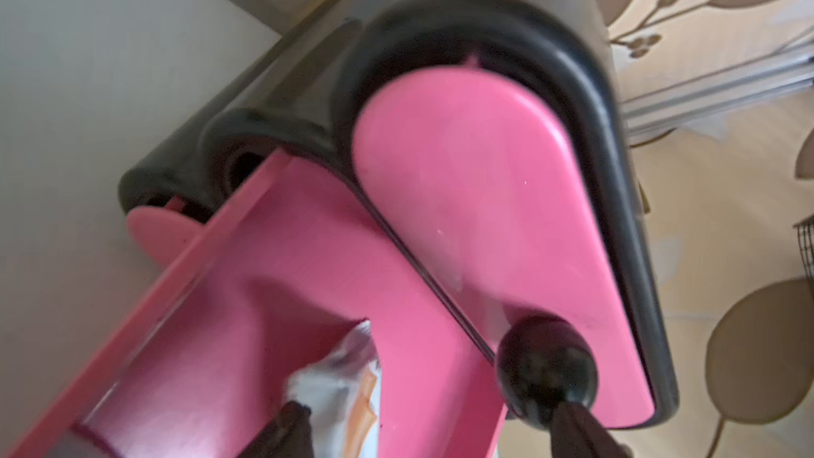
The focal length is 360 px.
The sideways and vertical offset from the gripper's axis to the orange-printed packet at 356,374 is 3 centimetres to the left and 3 centimetres down.
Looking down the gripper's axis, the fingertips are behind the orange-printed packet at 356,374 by 4 centimetres.
